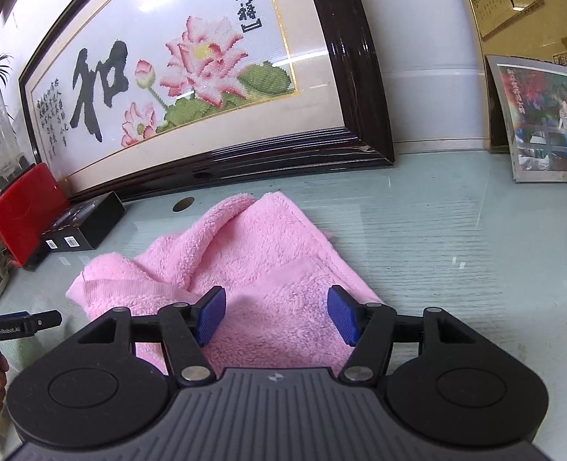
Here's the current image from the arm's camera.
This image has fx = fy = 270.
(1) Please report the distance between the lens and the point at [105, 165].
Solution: Roughly 43.7 cm from the viewpoint.
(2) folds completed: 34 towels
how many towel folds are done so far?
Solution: 34 towels
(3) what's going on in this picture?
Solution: A black gripper with blue-tipped fingers is over a crumpled pink cloth on a pale surface, with a framed lotus picture leaning behind it.
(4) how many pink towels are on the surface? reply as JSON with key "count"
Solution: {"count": 1}
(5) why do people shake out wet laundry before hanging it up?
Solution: It loosens creases so the clothes dry smoother and faster.
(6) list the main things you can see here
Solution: pink towel, framed flower picture, black box, small photo, gripper
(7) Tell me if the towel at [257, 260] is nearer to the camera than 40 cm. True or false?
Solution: true
